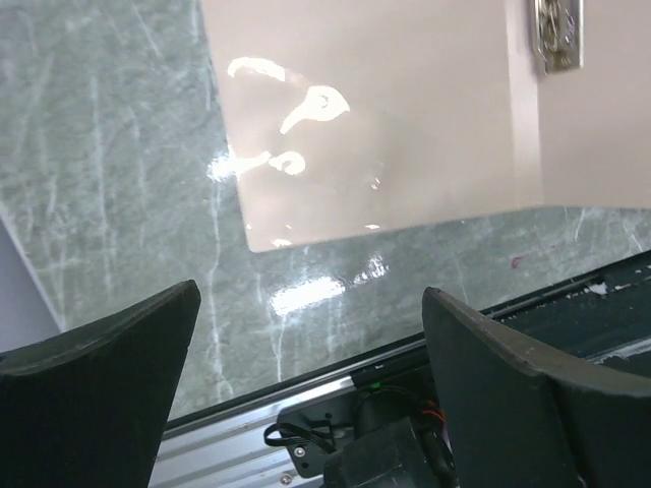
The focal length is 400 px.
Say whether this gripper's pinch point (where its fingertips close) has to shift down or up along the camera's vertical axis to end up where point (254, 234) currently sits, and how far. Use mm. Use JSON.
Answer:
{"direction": "up", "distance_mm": 28}

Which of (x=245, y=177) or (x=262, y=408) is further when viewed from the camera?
(x=262, y=408)

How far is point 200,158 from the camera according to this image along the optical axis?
1.128 ft

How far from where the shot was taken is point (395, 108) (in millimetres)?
329

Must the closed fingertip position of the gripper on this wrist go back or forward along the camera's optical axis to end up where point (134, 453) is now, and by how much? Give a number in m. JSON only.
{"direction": "back", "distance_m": 0.047}

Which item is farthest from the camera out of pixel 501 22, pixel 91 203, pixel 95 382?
pixel 91 203

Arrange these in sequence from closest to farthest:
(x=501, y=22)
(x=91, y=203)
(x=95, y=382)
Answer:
(x=95, y=382) → (x=501, y=22) → (x=91, y=203)

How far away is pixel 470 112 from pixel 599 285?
0.188m

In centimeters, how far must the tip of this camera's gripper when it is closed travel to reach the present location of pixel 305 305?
21.5

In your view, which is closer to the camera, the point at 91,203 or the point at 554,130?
the point at 554,130

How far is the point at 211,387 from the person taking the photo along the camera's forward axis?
0.379 m

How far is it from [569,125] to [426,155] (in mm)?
118

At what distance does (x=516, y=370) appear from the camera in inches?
3.01

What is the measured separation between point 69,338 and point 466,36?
34.3 cm

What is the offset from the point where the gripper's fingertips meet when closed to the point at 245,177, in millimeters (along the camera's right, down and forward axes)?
(-62, -78, 195)

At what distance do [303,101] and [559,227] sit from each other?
243mm

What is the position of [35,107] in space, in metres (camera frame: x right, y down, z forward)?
(-0.253, -0.122, 0.344)

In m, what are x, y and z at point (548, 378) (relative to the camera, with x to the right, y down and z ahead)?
(0.038, 0.022, 0.067)

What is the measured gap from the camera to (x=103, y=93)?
339mm

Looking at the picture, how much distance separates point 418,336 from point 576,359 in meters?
0.285

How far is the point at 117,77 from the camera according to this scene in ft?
1.104

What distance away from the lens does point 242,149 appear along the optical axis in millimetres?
341

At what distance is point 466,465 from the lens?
0.103 meters

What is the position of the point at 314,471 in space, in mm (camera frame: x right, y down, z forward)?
(-9, 214, 377)

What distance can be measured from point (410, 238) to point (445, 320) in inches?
9.05

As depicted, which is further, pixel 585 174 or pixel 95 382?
pixel 585 174

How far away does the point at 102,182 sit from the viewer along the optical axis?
0.352 meters
